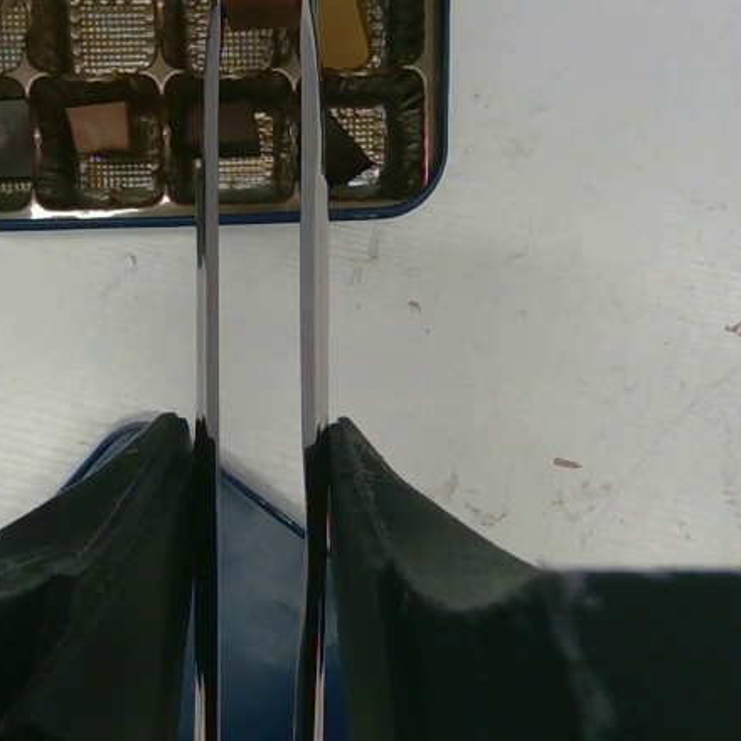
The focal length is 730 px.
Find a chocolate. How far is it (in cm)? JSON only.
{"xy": [100, 125], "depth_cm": 24.5}
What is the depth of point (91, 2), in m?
0.24
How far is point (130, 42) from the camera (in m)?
0.24
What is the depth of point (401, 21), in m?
0.26
